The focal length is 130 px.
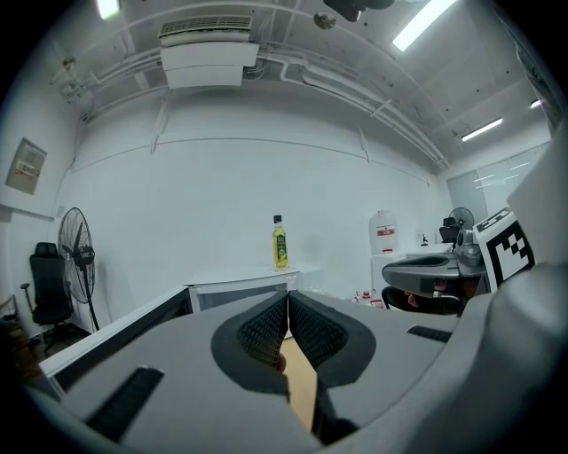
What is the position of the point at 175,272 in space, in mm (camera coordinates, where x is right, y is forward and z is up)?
(-854, 837, -369)

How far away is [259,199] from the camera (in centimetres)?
110.6

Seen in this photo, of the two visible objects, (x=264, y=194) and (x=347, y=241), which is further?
(x=347, y=241)

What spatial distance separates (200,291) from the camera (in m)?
0.311

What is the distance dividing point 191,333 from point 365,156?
2.254 m

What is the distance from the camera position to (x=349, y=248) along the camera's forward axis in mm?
1294

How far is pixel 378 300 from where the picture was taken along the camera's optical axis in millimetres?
945

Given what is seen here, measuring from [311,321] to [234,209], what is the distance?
41.94 inches

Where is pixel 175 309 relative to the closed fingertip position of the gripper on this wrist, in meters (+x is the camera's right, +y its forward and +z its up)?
(-0.249, 0.105, -0.133)

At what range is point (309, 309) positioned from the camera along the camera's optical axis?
0.079m

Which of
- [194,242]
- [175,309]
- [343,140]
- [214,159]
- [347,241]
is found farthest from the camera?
[343,140]

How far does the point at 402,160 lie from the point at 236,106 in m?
3.082

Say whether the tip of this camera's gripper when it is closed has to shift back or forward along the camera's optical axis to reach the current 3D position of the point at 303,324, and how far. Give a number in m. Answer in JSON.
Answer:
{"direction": "back", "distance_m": 0.027}

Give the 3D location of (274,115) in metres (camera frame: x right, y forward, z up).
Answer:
(-0.124, 1.309, 1.288)

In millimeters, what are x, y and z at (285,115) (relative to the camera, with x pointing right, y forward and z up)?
(1, 1353, 1330)

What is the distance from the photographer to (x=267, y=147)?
3.965 feet

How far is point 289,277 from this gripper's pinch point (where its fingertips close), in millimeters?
317

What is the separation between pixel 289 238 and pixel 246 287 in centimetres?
79.0

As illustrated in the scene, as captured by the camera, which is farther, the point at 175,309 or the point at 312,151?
the point at 312,151

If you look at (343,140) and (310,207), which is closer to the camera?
(310,207)

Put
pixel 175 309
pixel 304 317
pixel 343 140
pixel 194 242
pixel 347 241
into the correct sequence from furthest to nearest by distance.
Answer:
pixel 343 140 → pixel 347 241 → pixel 194 242 → pixel 175 309 → pixel 304 317

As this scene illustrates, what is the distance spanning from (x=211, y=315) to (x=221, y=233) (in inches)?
40.22

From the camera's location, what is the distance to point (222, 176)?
1.041 m

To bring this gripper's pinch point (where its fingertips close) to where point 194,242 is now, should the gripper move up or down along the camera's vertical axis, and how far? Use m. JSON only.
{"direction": "down", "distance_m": 0.079}

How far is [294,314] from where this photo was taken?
0.094 meters

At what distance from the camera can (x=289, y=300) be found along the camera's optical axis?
0.323 feet

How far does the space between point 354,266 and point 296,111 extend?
2006 mm
